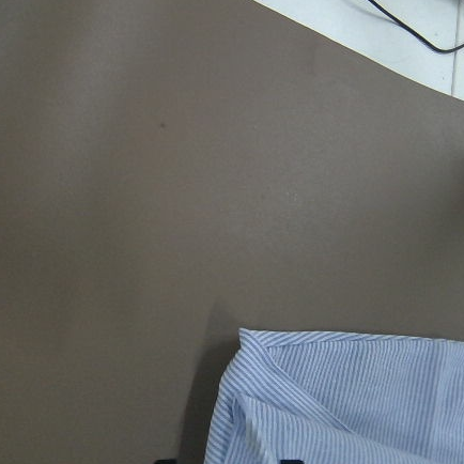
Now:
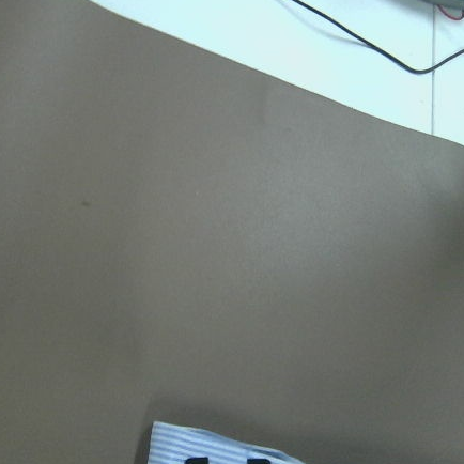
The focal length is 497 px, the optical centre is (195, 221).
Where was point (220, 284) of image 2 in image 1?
[273, 204]
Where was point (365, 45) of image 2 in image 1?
[395, 23]
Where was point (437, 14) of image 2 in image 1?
[462, 0]
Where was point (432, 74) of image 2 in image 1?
[454, 54]
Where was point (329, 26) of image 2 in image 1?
[364, 2]
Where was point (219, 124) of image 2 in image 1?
[276, 71]
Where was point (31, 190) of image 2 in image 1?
[121, 110]
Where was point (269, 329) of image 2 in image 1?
[312, 244]
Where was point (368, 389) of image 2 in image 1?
[390, 302]
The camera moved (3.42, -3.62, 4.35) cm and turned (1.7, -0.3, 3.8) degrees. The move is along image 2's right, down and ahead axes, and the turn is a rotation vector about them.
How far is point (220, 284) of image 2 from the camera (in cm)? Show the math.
In image 1: (273, 204)
Lens distortion: small
Without the rotation = (273, 204) rotated by (-1.7, 0.3, -3.8) degrees = (275, 214)
Parallax in y = 214 - 284 = -70 px
Pixels from centre = 214 - 221 = -7 px
Depth = (focal length * move down - pixels from centre * move ahead) / parallax = (497 * (-3.62) - (-7) * 4.35) / (-70) = (-1799.14 - (-30.45)) / (-70) = -1768.69 / (-70) = 25.3 cm
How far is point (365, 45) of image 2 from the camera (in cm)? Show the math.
In image 1: (395, 23)
Lens distortion: small
Without the rotation = (395, 23) rotated by (-1.7, 0.3, -3.8) degrees = (383, 27)
Parallax in x = 383 - 365 = 18 px
Pixels from centre = 383 - 195 = 188 px
Depth = (focal length * move right - pixels from centre * move ahead) / parallax = (497 * 3.42 - 188 * 4.35) / 18 = (1699.74 - 817.8) / 18 = 881.94 / 18 = 49.0 cm
